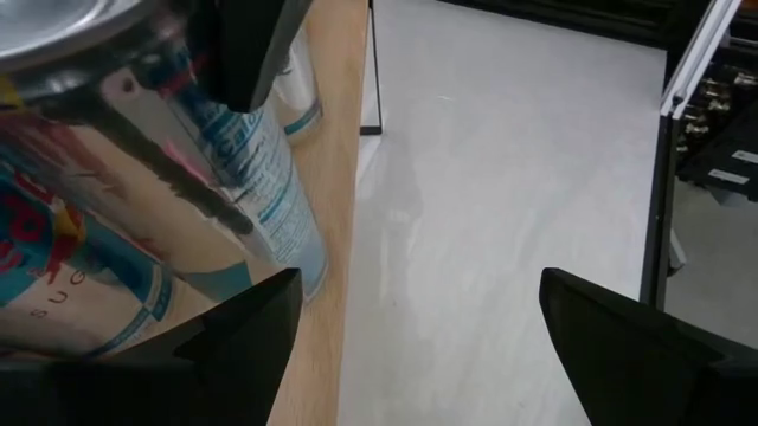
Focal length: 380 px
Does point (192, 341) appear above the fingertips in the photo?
No.
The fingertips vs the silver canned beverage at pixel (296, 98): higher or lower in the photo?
In the photo, the fingertips appear lower than the silver canned beverage at pixel (296, 98).
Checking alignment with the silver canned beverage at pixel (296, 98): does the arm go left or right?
The lateral correction needed for the silver canned beverage at pixel (296, 98) is to the left.
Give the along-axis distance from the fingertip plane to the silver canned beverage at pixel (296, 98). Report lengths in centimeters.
The silver canned beverage at pixel (296, 98) lies ahead of the gripper tips, along the gripper axis, by 10 centimeters.
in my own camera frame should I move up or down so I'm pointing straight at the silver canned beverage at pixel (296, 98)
To line up on the silver canned beverage at pixel (296, 98), the camera view shows the gripper should go up.
